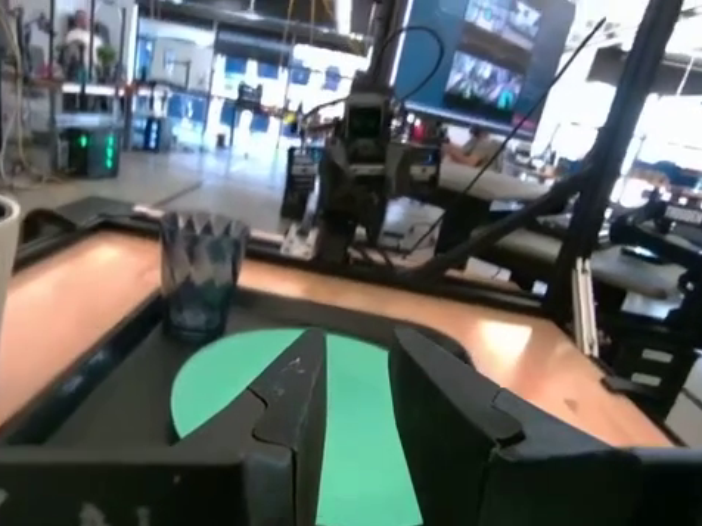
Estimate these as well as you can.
1. Distance of the surface at (x=235, y=31) from the lens?
506.0 cm
2. Find the depth of the surface at (x=58, y=286).
51.2 cm
3. If I'm looking through this camera, how far away is the surface at (x=158, y=130)?
532.7 cm
4. Am I right that the surface at (x=462, y=346) is closer to the camera than the surface at (x=401, y=47), or not?
yes
5. What depth does the camera see the surface at (x=334, y=324) at?
55.6 cm
6. What is the Euclidean distance between the surface at (x=58, y=286) and the surface at (x=462, y=346)?
46.7 cm
7. What's the distance to the surface at (x=493, y=123) from the camera position?
130.3 cm
8. How far is the surface at (x=334, y=324) from the surface at (x=401, y=47)?
69.3 cm
